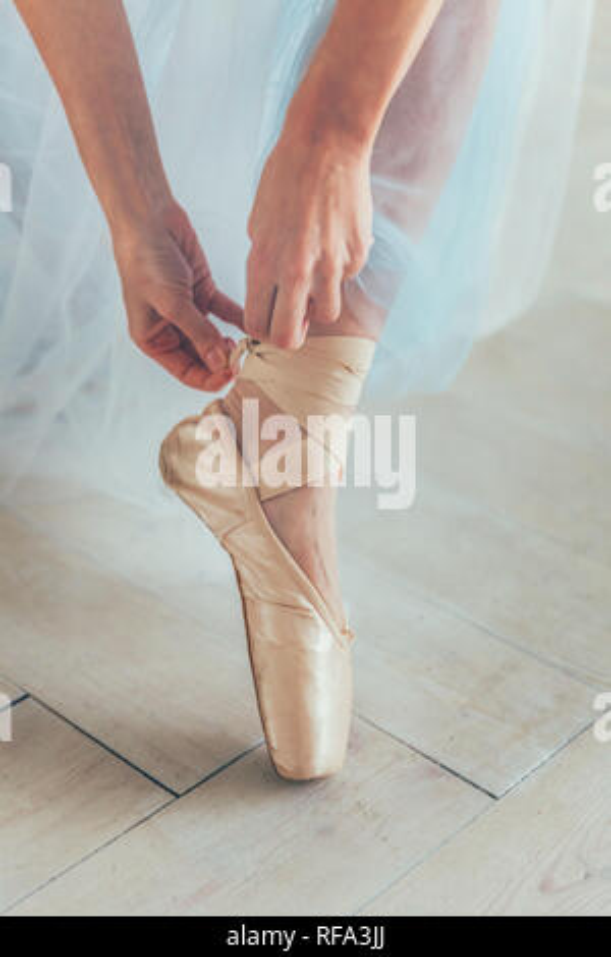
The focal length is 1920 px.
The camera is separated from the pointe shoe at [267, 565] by 1.2 meters.
